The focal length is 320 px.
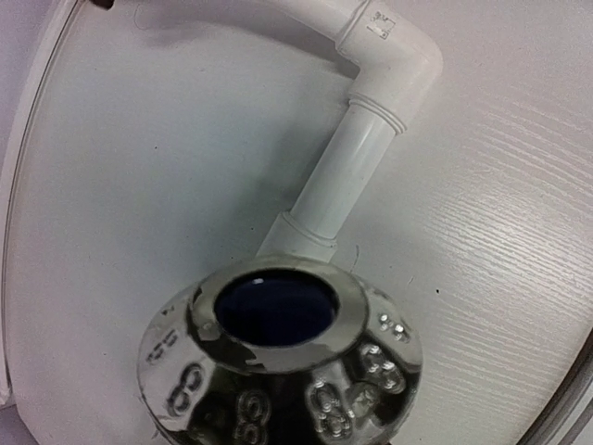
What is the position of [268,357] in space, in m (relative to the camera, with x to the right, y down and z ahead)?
(-0.005, 0.034, 0.071)

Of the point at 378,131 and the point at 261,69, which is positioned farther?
the point at 261,69

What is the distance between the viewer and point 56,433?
0.376m

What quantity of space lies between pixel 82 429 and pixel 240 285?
463 mm

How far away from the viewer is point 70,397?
1.036 ft

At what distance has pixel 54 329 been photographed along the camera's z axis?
310 mm

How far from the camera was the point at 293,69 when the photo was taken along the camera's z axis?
6.77 inches

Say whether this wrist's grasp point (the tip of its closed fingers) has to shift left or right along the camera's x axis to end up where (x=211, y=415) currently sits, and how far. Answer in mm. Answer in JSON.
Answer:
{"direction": "left", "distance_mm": 19}

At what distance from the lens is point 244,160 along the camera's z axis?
18.7 centimetres

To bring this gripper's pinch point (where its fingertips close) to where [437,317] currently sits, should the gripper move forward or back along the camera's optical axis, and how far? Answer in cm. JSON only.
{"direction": "forward", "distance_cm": 5.4}

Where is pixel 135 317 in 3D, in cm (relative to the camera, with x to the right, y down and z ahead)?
(-12.8, 8.4, 23.5)

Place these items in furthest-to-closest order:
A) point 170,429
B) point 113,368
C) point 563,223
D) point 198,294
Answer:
point 113,368, point 563,223, point 198,294, point 170,429

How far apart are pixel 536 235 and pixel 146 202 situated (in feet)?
0.827

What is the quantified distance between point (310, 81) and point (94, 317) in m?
0.287

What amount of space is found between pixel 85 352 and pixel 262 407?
12.86 inches

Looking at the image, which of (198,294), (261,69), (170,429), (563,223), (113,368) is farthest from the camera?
(113,368)

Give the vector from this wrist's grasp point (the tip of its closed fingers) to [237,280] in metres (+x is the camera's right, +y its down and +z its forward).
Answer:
(-0.016, -0.032, 0.003)

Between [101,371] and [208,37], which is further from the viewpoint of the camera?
[101,371]

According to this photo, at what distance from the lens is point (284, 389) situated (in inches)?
2.55

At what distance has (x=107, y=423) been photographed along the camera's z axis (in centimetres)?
28.0

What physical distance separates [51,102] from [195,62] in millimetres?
241

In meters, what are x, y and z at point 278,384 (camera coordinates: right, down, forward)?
(-0.002, 0.038, 0.066)

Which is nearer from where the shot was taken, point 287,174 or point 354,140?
point 354,140

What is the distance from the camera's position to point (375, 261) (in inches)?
6.28

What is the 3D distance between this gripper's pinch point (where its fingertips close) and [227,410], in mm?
34

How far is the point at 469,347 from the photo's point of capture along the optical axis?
5.53 inches

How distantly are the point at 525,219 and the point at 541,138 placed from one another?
4.3 cm
